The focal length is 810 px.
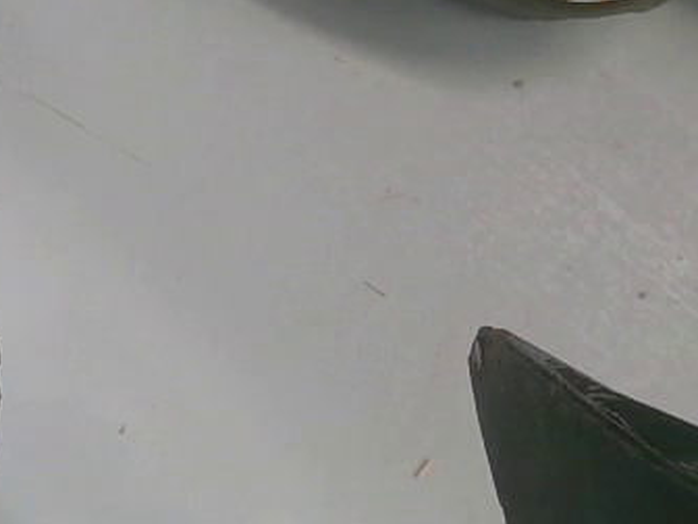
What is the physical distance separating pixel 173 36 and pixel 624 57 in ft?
0.62

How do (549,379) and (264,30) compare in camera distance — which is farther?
(264,30)

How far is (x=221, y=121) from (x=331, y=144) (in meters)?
0.05

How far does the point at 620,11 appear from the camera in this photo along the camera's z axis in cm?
30.0

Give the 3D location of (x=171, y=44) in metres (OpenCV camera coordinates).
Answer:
(-0.077, -0.095, 0.345)

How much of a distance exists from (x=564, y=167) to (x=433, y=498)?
143 mm

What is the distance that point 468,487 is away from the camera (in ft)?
1.08

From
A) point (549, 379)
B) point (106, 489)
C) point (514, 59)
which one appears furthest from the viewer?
point (514, 59)

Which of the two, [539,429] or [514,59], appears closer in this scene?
[539,429]

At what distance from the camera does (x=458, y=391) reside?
0.33 meters

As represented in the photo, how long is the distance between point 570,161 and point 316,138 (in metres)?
0.10

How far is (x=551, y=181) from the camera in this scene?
1.126ft

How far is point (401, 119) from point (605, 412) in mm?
250

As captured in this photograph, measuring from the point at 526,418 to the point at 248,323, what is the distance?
8.56 inches

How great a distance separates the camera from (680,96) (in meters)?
0.35

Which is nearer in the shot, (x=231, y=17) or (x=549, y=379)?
(x=549, y=379)

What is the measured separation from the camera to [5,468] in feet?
1.06

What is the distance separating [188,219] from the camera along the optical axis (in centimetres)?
33.7

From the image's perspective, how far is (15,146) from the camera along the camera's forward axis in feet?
1.11

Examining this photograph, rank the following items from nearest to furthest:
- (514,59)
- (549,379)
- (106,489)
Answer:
(549,379) < (106,489) < (514,59)

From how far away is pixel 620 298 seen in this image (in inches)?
13.35

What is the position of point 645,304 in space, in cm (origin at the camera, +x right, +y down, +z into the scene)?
(11.6, 1.6, 33.9)

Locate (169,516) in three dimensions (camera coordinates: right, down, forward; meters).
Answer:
(-0.073, 0.103, 0.324)
